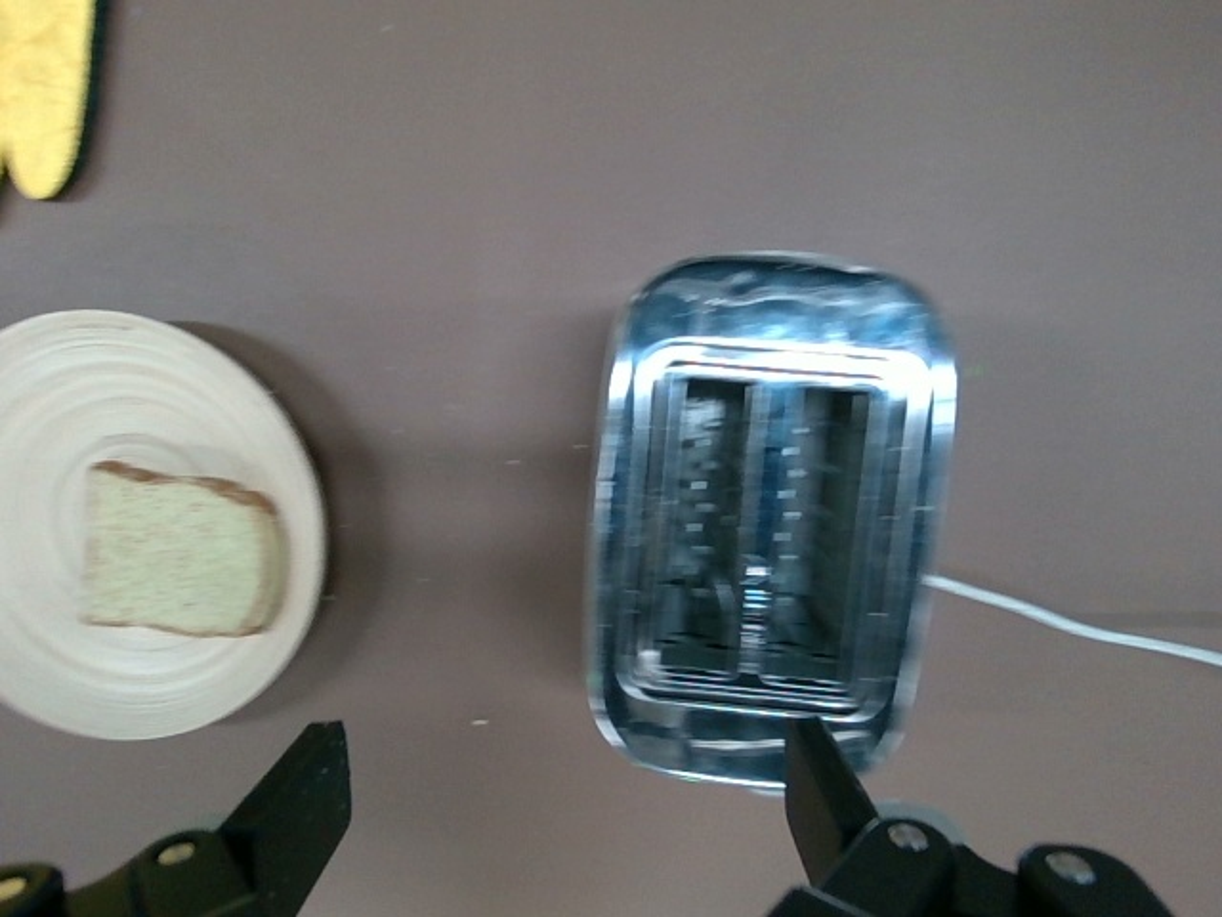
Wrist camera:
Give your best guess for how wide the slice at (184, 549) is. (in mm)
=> 147 mm.
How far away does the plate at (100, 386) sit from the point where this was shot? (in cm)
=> 50.7 cm.
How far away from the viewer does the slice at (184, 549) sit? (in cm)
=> 52.6 cm.
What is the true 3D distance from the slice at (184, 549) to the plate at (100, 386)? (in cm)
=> 12.6 cm.
